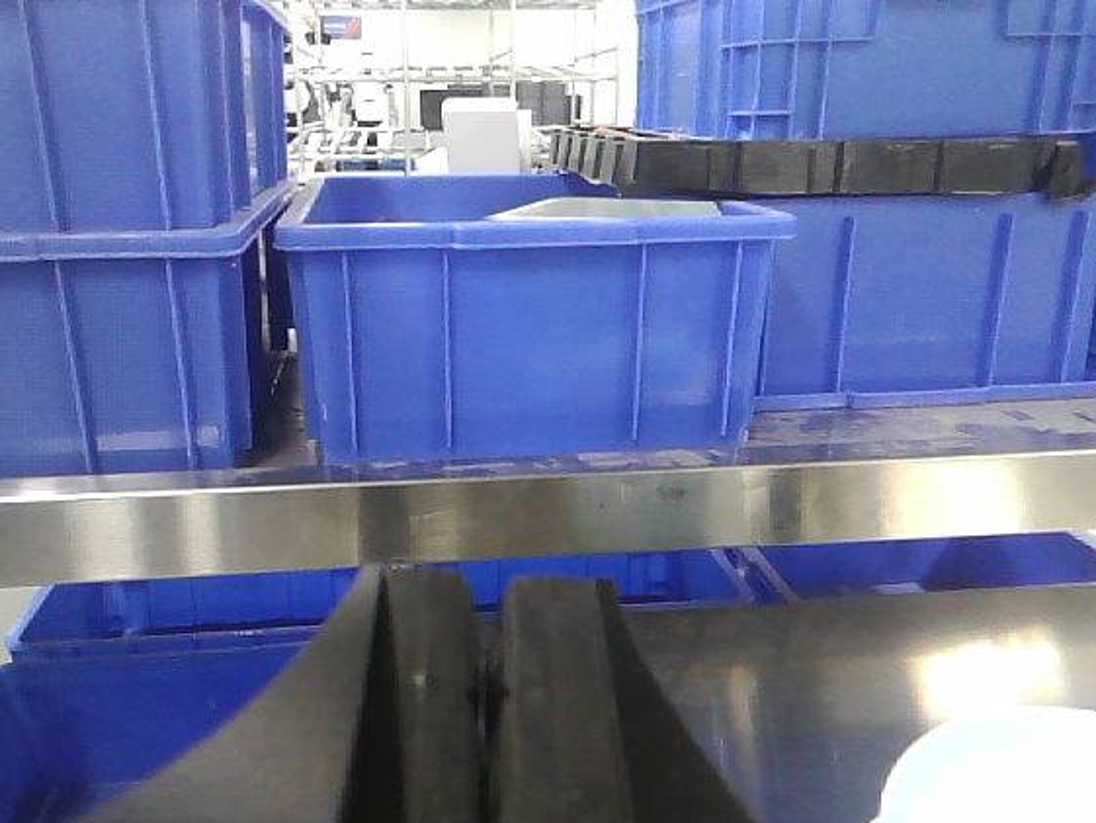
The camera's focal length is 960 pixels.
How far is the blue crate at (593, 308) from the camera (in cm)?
64.4
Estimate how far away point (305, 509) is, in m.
0.623
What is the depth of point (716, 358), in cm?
65.9
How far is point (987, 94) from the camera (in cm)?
73.7
